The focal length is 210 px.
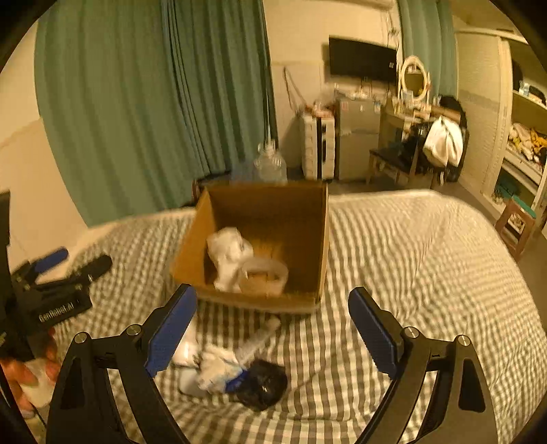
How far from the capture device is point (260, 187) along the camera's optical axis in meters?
0.363

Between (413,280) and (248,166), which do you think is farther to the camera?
(248,166)

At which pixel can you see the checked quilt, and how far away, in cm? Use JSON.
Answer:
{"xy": [410, 273], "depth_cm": 34.1}

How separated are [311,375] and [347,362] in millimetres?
57

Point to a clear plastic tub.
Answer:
[265, 273]

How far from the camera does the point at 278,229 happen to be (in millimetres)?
429

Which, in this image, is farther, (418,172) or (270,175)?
(270,175)

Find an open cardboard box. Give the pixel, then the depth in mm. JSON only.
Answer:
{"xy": [267, 205], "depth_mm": 395}

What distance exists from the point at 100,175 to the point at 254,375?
1155 millimetres

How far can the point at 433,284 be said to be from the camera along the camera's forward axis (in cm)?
32.4

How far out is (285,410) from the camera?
204mm

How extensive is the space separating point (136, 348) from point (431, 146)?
4.545 ft

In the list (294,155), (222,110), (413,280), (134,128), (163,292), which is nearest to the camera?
(413,280)

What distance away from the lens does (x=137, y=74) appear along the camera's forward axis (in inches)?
37.43

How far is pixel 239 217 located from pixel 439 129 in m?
1.270

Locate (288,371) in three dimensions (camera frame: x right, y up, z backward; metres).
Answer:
(0.022, -0.209, -0.258)

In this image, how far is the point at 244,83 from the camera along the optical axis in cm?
172.9

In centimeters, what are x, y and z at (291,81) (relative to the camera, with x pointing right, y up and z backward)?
(17.2, 143.0, -168.2)

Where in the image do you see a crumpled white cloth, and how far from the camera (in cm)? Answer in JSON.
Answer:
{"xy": [217, 371], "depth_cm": 22.5}

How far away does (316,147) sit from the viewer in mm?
1693

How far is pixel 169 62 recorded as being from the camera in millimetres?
1376
